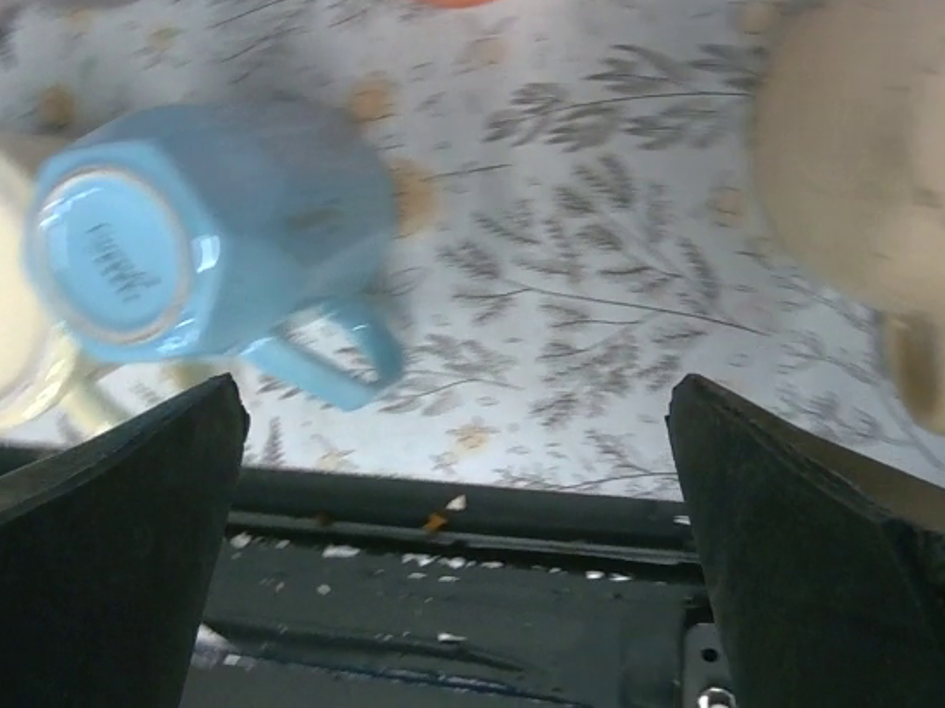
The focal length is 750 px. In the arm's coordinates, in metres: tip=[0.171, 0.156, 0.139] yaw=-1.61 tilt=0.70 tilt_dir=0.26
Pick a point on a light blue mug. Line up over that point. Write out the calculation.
Light blue mug: at (215, 213)
Going straight down, the gripper lands at: (549, 274)
Error right in the picture ~ -0.069 m
Error up in the picture ~ 0.031 m
Picture right, in the arm's axes = (cos(yaw), sin(yaw)) = (cos(-1.61), sin(-1.61)) = (-0.039, -0.999)
Picture up, in the arm's axes = (-sin(yaw), cos(yaw)) = (0.999, -0.039)
Move = error right * picture right + error up * picture up = -0.069 * (-0.039, -0.999) + 0.031 * (0.999, -0.039) = (0.034, 0.068) m
New position = tip + move = (0.171, 0.156) + (0.034, 0.068) = (0.205, 0.224) m
Distance to move = sqrt(0.034**2 + 0.068**2) = 0.076 m
Lined up before the move (within 0.02 m)? 0.076 >= 0.02, so no
